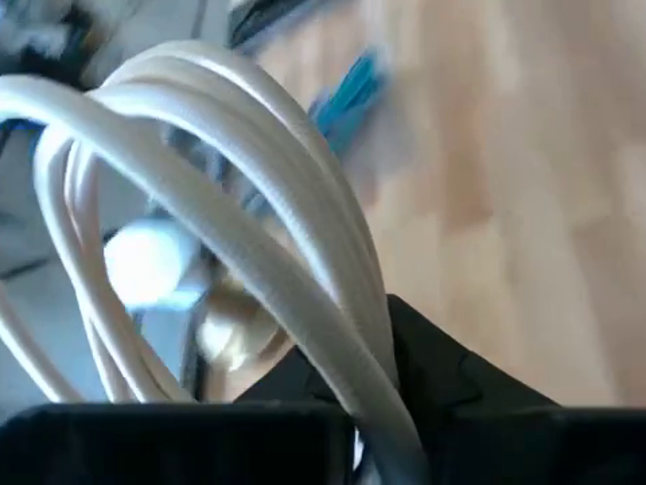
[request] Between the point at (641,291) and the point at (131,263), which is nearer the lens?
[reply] The point at (641,291) is nearer.
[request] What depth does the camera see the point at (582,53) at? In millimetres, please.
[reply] Roughly 350 millimeters from the viewpoint.
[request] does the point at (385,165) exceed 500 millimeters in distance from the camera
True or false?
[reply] False
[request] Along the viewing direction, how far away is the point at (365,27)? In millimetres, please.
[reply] 524 millimeters.
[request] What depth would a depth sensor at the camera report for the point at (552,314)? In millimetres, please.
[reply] Looks like 282 millimeters.
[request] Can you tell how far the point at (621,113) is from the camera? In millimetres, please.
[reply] 312 millimeters.
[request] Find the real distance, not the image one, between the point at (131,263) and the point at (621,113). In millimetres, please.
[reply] ~369 millimeters
